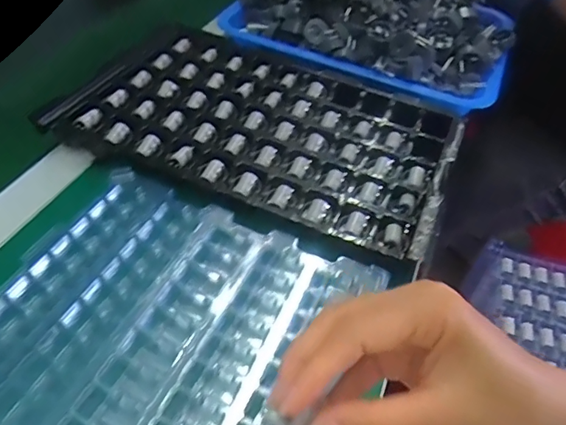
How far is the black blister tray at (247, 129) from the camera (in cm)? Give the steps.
Endpoints: (41, 107), (435, 242)
Actual size ~ 38.8 cm
Size in pixels = sqrt((435 - 41)**2 + (242 - 107)**2) = 416 px
Focal length ~ 480 px
Distance = focal length * actual size / size in pixels = 480 * 38.8 / 416 = 44.8 cm
